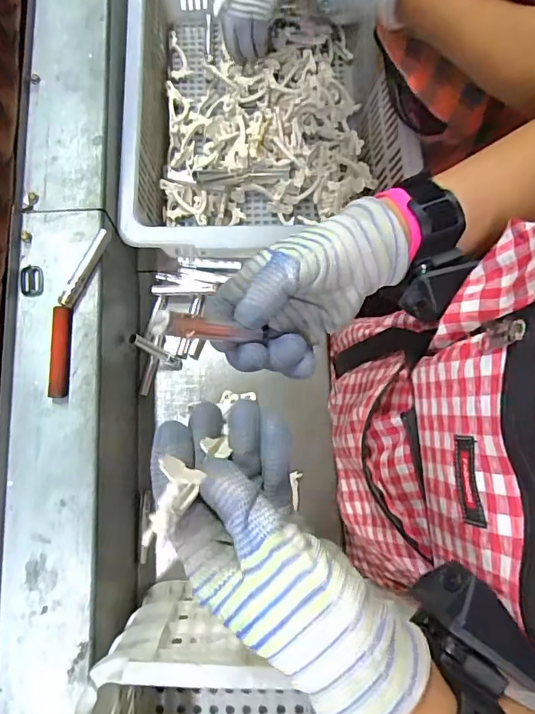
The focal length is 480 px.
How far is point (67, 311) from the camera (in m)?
0.485
